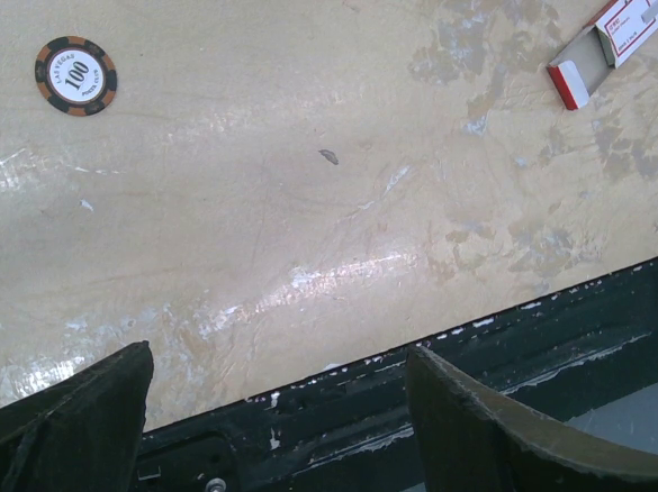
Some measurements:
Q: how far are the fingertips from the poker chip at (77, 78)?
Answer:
0.200 m
